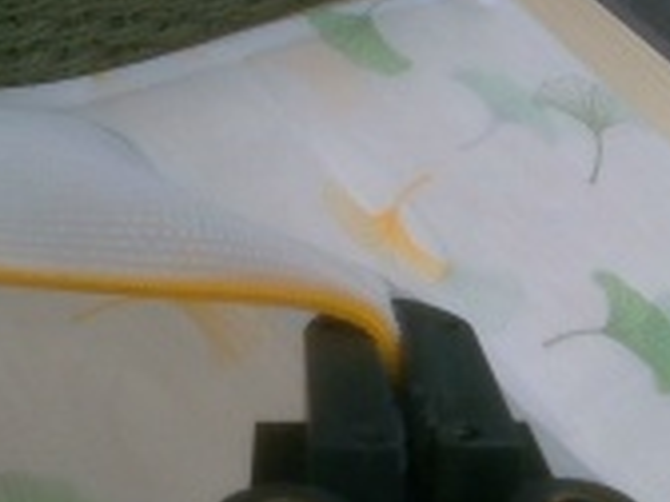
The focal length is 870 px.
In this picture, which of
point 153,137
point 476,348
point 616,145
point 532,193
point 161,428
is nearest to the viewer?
point 476,348

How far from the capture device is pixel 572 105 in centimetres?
41.2

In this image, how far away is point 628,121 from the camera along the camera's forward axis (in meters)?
0.417

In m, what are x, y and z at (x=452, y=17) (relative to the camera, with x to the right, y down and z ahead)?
(0.056, -0.111, 0.427)

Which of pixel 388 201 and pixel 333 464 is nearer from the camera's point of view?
pixel 333 464

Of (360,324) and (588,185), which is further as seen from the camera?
(588,185)

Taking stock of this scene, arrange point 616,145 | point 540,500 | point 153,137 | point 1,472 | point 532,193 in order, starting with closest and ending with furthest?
point 540,500
point 1,472
point 153,137
point 532,193
point 616,145

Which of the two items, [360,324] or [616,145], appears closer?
[360,324]

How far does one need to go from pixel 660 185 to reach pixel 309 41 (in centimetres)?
16.8

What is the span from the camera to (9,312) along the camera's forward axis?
261mm

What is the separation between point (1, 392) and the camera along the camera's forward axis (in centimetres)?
24.4

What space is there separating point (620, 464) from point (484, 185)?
0.409ft

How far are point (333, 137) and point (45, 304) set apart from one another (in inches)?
5.41

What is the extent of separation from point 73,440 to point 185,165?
0.384ft

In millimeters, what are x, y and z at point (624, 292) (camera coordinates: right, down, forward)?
(113, 17, 345)

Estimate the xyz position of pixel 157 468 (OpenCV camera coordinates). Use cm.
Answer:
(-5.1, 6.3, 24.3)

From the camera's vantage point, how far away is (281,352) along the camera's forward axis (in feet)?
0.920

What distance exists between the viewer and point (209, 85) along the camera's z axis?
1.142 feet

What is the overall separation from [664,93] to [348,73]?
0.555 feet

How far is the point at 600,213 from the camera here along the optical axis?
1.215ft

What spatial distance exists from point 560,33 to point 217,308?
0.832ft

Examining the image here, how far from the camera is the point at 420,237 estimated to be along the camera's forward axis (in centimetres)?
33.1

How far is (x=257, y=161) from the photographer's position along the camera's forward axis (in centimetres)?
33.0
